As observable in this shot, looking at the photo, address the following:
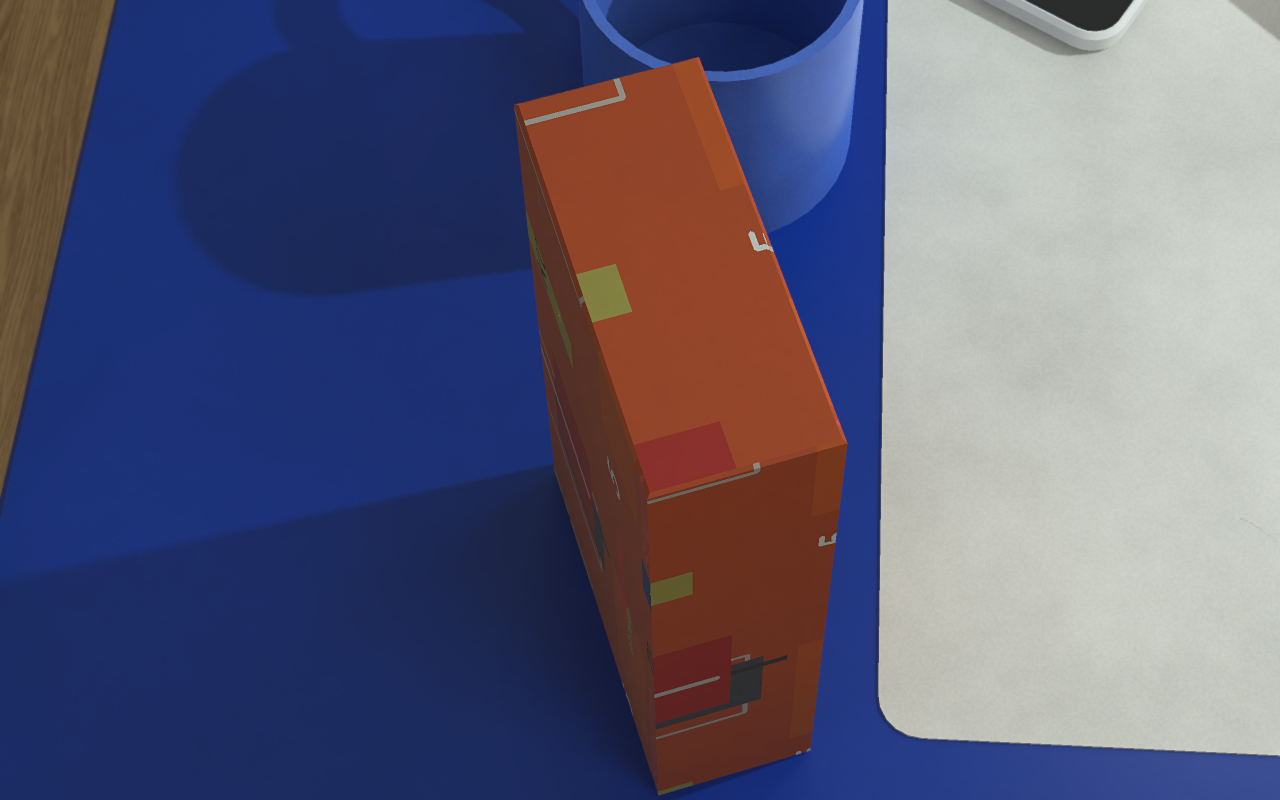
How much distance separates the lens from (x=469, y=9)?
727 millimetres

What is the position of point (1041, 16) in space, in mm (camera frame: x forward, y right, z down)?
(712, 116, -111)

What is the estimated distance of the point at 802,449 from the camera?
466 mm

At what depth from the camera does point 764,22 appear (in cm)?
71.3

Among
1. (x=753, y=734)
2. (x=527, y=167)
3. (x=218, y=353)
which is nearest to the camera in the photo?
(x=527, y=167)

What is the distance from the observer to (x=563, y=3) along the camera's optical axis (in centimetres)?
72.7

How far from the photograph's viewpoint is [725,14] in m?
0.714

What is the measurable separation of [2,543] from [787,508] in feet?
0.839

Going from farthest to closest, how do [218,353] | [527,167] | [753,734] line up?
[218,353] > [753,734] > [527,167]

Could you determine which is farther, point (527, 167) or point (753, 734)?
point (753, 734)

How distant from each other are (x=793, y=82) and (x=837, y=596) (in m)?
0.132

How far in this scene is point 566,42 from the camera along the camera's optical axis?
721 mm

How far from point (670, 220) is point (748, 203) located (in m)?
0.016

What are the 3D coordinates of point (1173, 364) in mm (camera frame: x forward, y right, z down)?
(666, 144, -10)

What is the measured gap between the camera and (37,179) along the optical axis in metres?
1.826

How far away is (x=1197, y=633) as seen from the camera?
629mm

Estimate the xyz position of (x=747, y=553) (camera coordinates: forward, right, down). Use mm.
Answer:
(499, 22, 31)

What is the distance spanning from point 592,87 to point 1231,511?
0.234 m

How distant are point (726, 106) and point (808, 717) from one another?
0.156 meters

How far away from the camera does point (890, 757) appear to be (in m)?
0.616

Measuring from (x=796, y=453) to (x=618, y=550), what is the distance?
0.087 meters

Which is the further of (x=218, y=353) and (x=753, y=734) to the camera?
(x=218, y=353)

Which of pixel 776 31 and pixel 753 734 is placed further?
pixel 776 31
